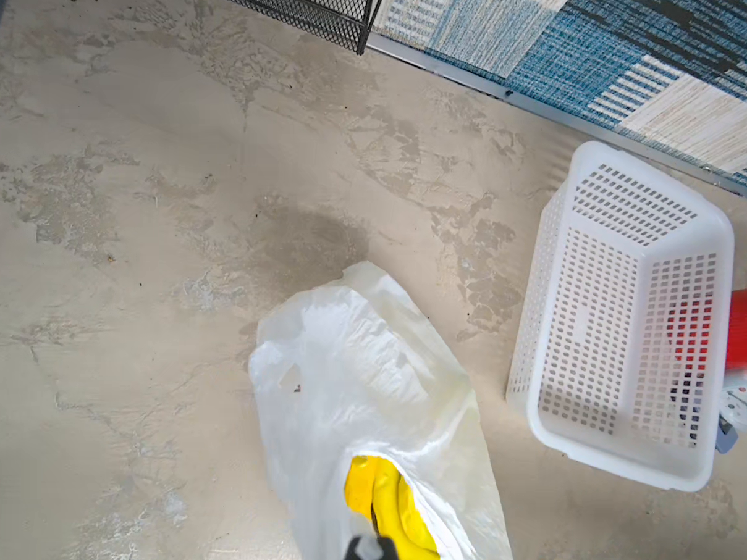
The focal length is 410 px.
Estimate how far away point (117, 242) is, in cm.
44.0
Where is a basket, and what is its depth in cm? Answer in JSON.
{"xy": [621, 340], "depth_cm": 60.6}
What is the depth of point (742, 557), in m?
0.630
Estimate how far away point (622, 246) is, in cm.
62.8
